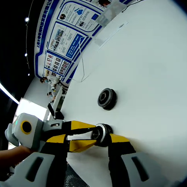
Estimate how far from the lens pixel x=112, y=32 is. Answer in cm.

38.0 cm

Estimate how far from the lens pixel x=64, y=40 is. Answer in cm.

203.0 cm

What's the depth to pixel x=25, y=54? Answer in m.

1.969 m

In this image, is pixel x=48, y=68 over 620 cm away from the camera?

nope

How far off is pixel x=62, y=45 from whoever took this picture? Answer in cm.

216.8 cm

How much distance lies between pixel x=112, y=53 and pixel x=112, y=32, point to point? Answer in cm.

25.0 cm

